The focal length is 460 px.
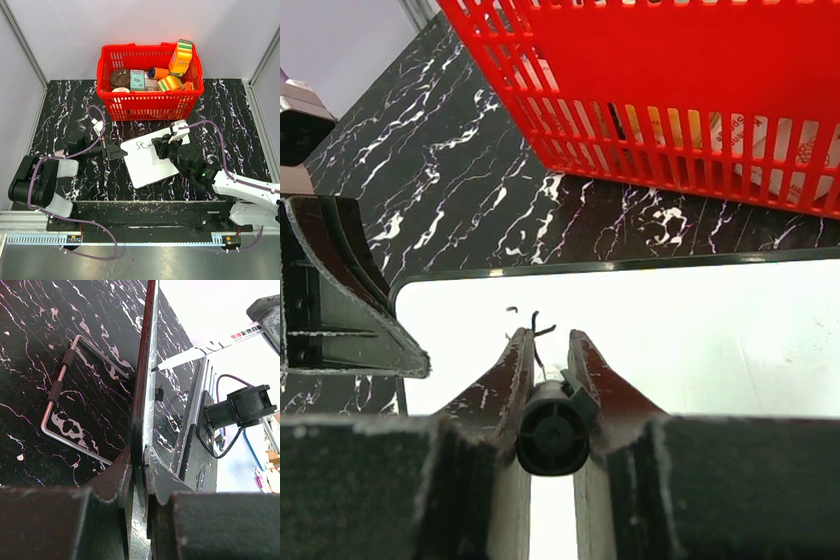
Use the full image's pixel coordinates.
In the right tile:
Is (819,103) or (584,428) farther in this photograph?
(819,103)

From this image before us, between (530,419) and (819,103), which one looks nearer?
(530,419)

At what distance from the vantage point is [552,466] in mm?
82

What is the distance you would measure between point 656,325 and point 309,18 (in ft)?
2.242

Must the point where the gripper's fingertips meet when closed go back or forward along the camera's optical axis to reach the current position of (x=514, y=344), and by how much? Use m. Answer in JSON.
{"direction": "back", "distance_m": 0.020}

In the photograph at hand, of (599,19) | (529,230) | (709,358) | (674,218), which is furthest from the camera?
(529,230)

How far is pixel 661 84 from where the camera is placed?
30.5 centimetres

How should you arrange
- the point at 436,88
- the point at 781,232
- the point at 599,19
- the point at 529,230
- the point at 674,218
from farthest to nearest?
the point at 436,88 > the point at 529,230 > the point at 674,218 > the point at 781,232 > the point at 599,19

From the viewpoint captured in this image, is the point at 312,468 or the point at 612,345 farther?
the point at 612,345

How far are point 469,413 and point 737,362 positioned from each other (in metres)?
0.165

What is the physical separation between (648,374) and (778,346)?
6.2 centimetres

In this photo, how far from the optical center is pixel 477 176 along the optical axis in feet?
1.685

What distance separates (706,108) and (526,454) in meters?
0.289

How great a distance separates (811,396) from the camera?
0.203 metres

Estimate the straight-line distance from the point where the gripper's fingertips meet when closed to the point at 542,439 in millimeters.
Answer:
67

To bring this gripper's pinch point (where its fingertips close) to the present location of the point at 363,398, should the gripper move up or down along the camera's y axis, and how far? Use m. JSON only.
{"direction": "down", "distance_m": 0.084}

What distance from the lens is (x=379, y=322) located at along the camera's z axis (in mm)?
254

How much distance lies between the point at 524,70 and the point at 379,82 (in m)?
0.446

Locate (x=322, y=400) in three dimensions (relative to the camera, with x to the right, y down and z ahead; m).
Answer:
(-0.217, 0.110, 0.413)

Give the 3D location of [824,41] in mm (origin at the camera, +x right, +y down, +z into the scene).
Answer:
(136, -123, 234)

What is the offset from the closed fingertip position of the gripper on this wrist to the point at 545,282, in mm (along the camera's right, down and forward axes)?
(-6, -19, 91)

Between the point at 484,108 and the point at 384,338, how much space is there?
0.411 metres

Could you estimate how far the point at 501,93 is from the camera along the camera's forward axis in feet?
1.271

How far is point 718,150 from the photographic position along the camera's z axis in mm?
340

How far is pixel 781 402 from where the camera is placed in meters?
0.207

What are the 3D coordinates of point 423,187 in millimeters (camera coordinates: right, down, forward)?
(-159, -108, 531)

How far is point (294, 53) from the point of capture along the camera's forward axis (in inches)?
24.60
